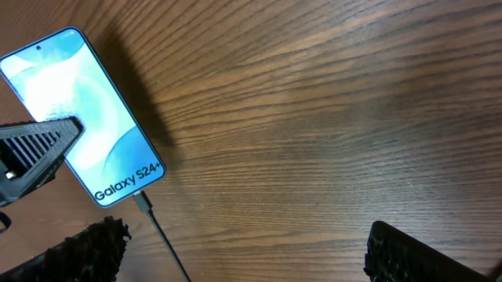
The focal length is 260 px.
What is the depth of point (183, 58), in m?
0.229
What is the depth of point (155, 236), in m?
0.377
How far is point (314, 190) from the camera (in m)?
0.216
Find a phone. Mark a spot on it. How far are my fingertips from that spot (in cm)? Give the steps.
Where the fingertips would meet: at (248, 233), depth ≈ 9.5 cm
Phone: at (52, 71), depth ≈ 22.6 cm
Forward = object depth - fingertip depth = 22.6 - 9.5 = 13.1 cm
Right of the fingertips ≈ -17.5 cm
Down from the fingertips ≈ -9.6 cm
Distance = sqrt(forward^2 + right^2 + down^2) = sqrt(13.1^2 + (-17.5)^2 + (-9.6)^2) = 23.9 cm
